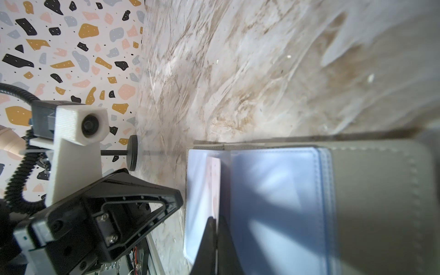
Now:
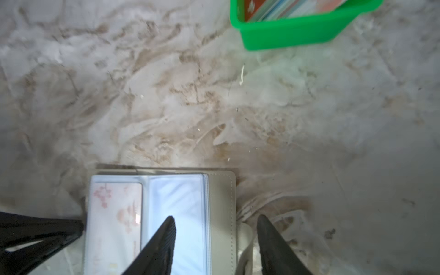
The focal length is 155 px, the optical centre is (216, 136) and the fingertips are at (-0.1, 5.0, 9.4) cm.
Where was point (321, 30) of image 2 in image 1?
out of view
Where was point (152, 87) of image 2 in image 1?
[225, 44]
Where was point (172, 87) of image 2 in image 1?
[244, 26]
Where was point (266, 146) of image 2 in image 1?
out of view
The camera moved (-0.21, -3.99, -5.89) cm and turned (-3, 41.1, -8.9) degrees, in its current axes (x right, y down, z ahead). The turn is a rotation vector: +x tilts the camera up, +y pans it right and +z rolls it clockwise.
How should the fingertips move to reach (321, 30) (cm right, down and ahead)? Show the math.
In image 1: out of view, so can't triangulate
Depth ≈ 11.8 cm
Right of the camera ≈ 8.1 cm
Down from the camera ≈ -7.6 cm
Offset = (right, down, depth) - fingertips = (8.1, -7.6, 11.8) - (-0.1, 5.0, 9.4) = (8.2, -12.6, 2.4) cm
Between the fingers? no
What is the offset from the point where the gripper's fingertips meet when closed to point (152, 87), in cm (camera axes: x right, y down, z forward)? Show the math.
In image 1: (225, 44)
Lens distortion: small
Without the rotation = (225, 44) rotated by (3, -41.1, 8.9) degrees = (116, 3)
Parallax in y = 3 - 87 = -84 px
Pixels from centre = 3 - 136 = -133 px
Depth = (focal length × move down - pixels from centre × move ahead) / parallax = (155 × (-3.99) - (-133) × (-5.89)) / (-84) = (-618.45 - 783.37) / (-84) = -1401.82 / (-84) = 16.7 cm
Right of the camera ≈ -6.9 cm
Down from the camera ≈ -4.9 cm
Offset = (right, down, depth) - fingertips = (-6.9, -4.9, 16.7) - (-0.1, 5.0, 9.4) = (-6.8, -9.9, 7.3) cm
Between the fingers? no
